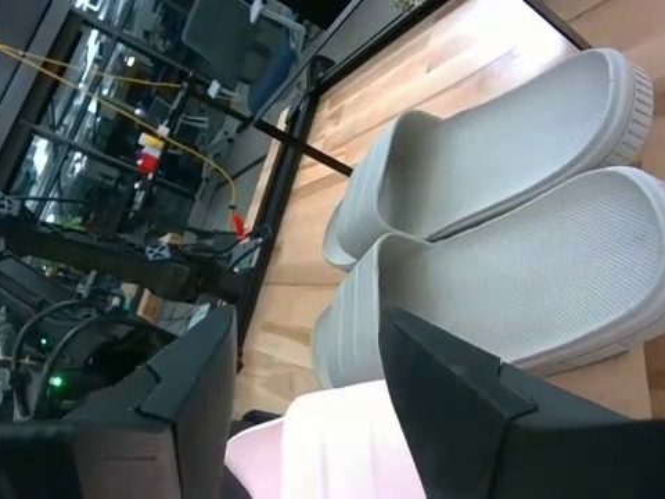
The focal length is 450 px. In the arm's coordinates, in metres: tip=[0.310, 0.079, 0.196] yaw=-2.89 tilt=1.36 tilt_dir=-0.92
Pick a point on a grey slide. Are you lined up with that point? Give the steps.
Grey slide: pixel (528, 264)
Where the gripper would land, going straight down: (641, 426)
Error right in the image ≈ -0.013 m
Error up in the image ≈ 0.087 m
Image right, in the arm's axes = (cos(yaw), sin(yaw)) = (cos(-2.89), sin(-2.89)) = (-0.969, -0.249)
Image up, in the arm's axes = (-sin(yaw), cos(yaw)) = (0.249, -0.969)
Move = error right × image right + error up × image up = -0.013 × (-0.969, -0.249) + 0.087 × (0.249, -0.969) = (0.034, -0.081) m
New position = tip + move = (0.310, 0.079) + (0.034, -0.081) = (0.344, -0.002) m
Length of the move = √(0.034² + (-0.081)²) = 0.088 m
Lined up (within 0.02 m)? 0.088 ≥ 0.02, so no
